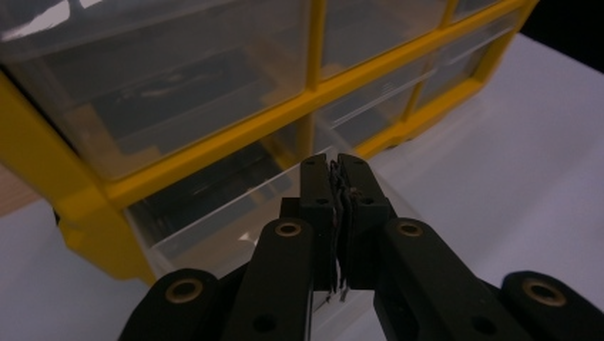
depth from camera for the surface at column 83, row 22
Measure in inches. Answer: 3 inches
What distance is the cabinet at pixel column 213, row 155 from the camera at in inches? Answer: 6 inches
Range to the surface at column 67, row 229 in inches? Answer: 5 inches
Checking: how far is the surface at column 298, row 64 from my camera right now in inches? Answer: 6 inches
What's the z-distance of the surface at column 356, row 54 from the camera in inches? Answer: 7 inches
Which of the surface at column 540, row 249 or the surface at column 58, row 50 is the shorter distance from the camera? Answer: The surface at column 58, row 50
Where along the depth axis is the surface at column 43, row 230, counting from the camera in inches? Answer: 10 inches
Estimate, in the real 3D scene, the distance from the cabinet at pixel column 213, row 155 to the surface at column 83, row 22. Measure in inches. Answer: 3 inches
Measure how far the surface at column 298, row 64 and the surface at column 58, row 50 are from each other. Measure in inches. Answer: 4 inches
